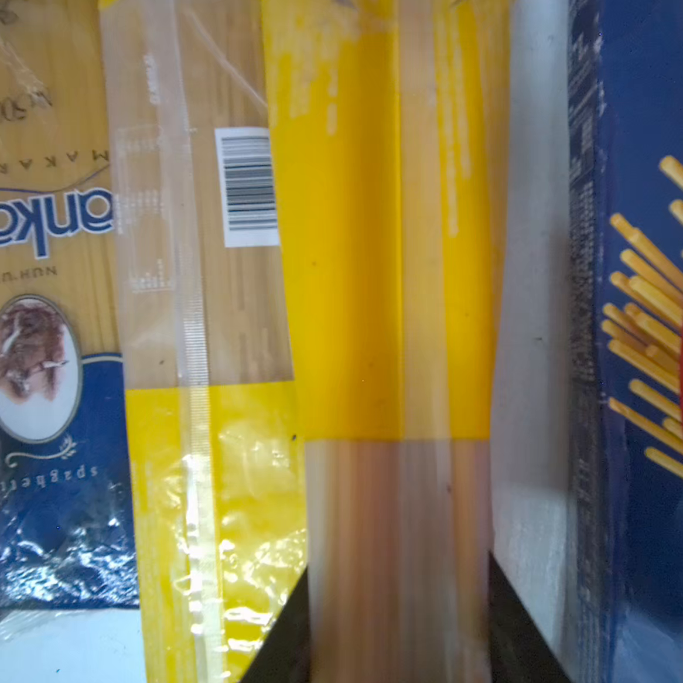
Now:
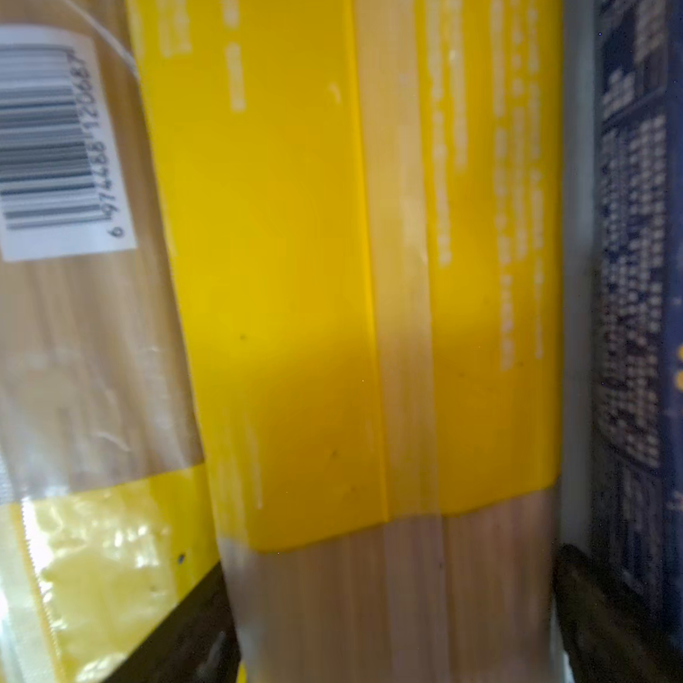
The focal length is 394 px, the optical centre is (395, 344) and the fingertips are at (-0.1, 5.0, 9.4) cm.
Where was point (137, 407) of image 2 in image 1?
[278, 340]
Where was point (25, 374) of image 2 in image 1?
[226, 312]
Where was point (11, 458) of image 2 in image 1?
[211, 360]
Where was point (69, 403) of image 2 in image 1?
[246, 332]
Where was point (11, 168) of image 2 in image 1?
[236, 198]
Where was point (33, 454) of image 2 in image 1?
[223, 358]
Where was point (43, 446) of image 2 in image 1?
[229, 354]
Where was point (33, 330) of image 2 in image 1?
[234, 287]
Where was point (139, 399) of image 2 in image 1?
[279, 335]
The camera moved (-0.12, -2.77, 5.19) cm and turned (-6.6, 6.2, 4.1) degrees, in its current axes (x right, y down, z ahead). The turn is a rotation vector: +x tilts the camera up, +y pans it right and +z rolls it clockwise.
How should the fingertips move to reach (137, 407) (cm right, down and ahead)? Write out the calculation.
Match in image 1: (278, 340)
Lens distortion: small
Without the rotation = (278, 340) rotated by (6.6, -6.2, -4.1) degrees = (227, 304)
Shift in y = 304 - 407 = -103 px
Pixels from centre = 304 - 344 = -40 px
Depth = (focal length * move down - pixels from centre * move ahead) / shift = (394 * (-2.77) - (-40) * 5.19) / (-103) = (-1091.38 - (-207.6)) / (-103) = -883.78 / (-103) = 8.6 cm
Right of the camera = (x - centre x) * depth / focal length = (137 - 395) * 8.6 / 394 = -5.6 cm
Down from the camera = (y - centre y) * depth / focal length = (407 - 344) * 8.6 / 394 = 1.4 cm
From the fingertips = (right, down, depth) - fingertips = (-5.6, 1.4, 8.6) - (-0.1, 5.0, 9.4) = (-5.5, -3.6, -0.8) cm
If I closed now, would that point be between the fingertips? no
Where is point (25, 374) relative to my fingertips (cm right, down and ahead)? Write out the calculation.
Match in image 1: (226, 312)
Lens distortion: small
Without the rotation = (226, 312) rotated by (6.6, -6.2, -4.1) degrees = (166, 277)
Shift in x = 166 - 25 = 141 px
Pixels from centre = 166 - 395 = -229 px
Depth = (focal length * move right - pixels from centre * move ahead) / shift = (394 * (-0.12) - (-229) * 5.19) / 141 = (-47.28 - (-1188.51)) / 141 = 1141.23 / 141 = 8.1 cm
Right of the camera = (x - centre x) * depth / focal length = (25 - 395) * 8.1 / 394 = -7.6 cm
Down from the camera = (y - centre y) * depth / focal length = (374 - 344) * 8.1 / 394 = 0.6 cm
From the fingertips = (right, down, depth) - fingertips = (-7.6, 0.6, 8.1) - (-0.1, 5.0, 9.4) = (-7.5, -4.4, -1.3) cm
If I closed now, would that point be between the fingertips? no
